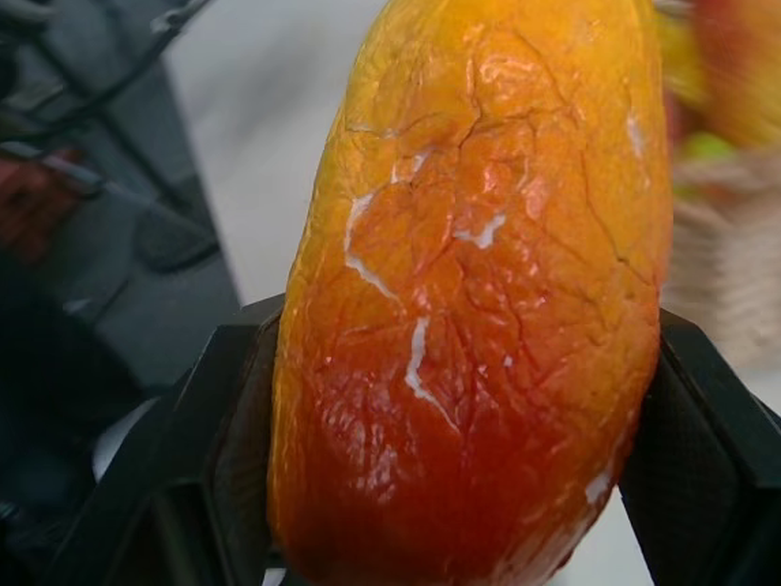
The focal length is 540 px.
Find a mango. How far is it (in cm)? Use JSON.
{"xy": [470, 334], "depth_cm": 5.7}
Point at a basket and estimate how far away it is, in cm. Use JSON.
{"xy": [758, 275], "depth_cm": 15.8}
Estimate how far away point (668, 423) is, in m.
0.07
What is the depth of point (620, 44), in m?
0.07
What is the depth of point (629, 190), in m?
0.06
